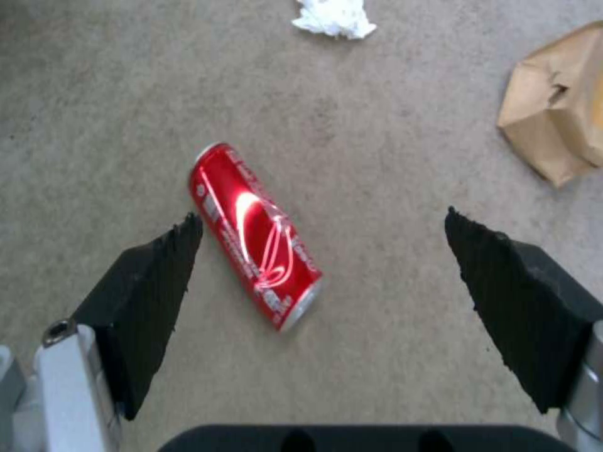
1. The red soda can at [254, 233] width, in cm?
About 6.3 centimetres.
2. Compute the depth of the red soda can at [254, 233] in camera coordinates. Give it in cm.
About 27.5 centimetres.
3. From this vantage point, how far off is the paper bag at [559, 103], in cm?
About 35.8 centimetres.
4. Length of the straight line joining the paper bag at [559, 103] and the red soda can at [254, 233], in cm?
About 37.3 centimetres.
